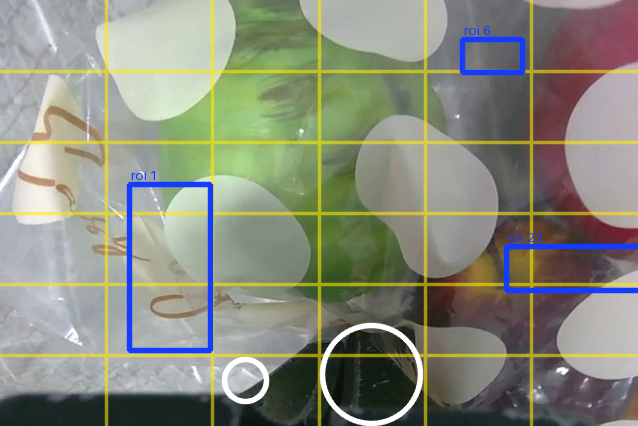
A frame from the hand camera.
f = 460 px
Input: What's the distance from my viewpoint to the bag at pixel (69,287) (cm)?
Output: 17.1 centimeters
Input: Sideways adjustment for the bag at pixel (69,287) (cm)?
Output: Left by 10.9 centimeters
